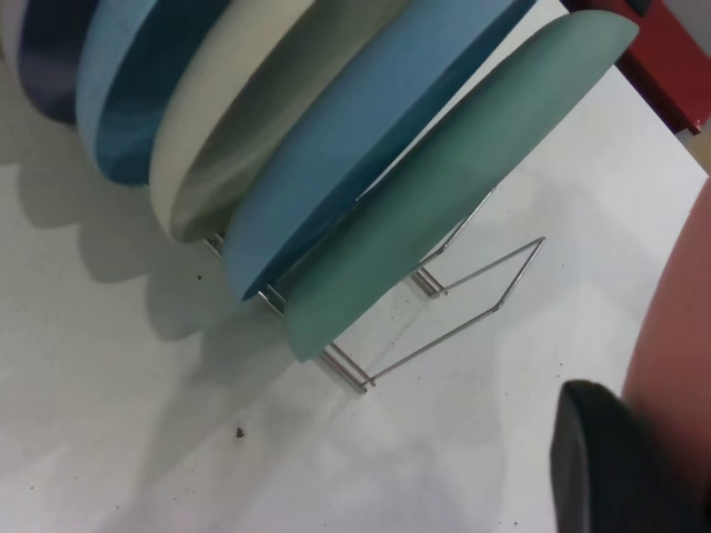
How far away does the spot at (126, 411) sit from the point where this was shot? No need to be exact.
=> 289mm
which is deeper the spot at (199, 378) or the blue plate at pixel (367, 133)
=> the spot at (199, 378)
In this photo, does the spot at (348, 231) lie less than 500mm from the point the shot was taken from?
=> yes
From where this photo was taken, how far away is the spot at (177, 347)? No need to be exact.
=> 309mm
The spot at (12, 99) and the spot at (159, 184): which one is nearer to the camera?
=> the spot at (159, 184)
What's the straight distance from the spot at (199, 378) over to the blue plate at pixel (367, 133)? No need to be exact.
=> 157mm
